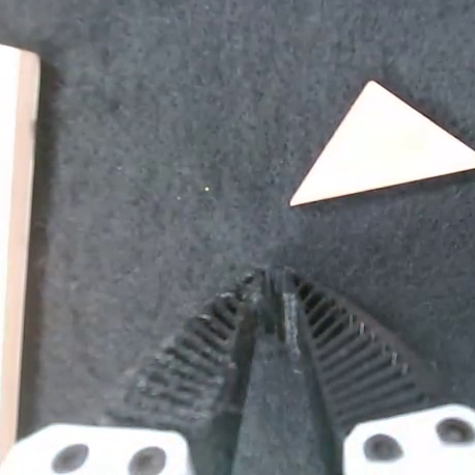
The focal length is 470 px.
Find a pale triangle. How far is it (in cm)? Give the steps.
Location: (386, 150)
Endpoints: (369, 82), (390, 186)
Apparent span = √((390 - 369)² + (186 - 82)²) = 106 px
Actual span ≈ 2.6 cm
Distance = focal length × actual span / apparent span = 470 × 2.6 / 106 = 11.5 cm
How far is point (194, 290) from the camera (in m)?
0.126
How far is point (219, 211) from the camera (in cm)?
12.2
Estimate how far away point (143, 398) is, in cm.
8.4
